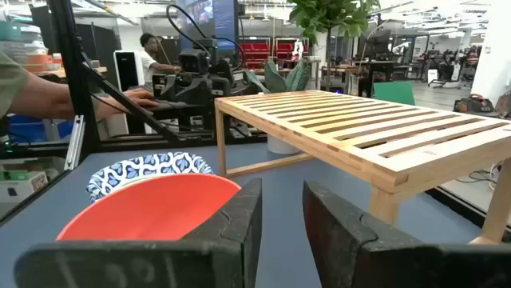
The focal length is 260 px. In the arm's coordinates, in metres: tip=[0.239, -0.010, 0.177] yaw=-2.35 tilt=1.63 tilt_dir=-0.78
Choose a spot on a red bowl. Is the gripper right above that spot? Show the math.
Red bowl: pixel (158, 208)
Going straight down, the gripper lands: below the picture
Error right in the picture ~ -0.118 m
Error up in the picture ~ 0.151 m
Picture right, in the arm's axes = (cos(yaw), sin(yaw)) = (cos(-2.35), sin(-2.35)) = (-0.703, -0.711)
Picture up, in the arm's axes = (-sin(yaw), cos(yaw)) = (0.711, -0.703)
Move = error right * picture right + error up * picture up = -0.118 * (-0.703, -0.711) + 0.151 * (0.711, -0.703) = (0.190, -0.022) m
New position = tip + move = (0.239, -0.010) + (0.190, -0.022) = (0.429, -0.032) m
Length of the move = sqrt(0.190**2 + (-0.022)**2) = 0.191 m
Lined up (within 0.02 m)? 0.191 >= 0.02, so no
